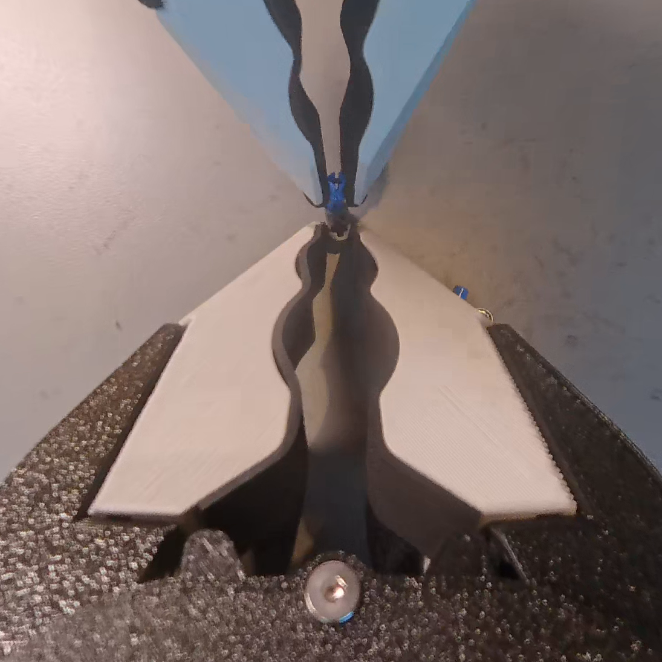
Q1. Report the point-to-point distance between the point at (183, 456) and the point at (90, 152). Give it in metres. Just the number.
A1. 0.124

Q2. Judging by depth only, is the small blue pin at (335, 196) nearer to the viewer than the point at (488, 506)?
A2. No

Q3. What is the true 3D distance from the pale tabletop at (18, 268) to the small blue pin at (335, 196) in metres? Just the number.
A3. 0.098

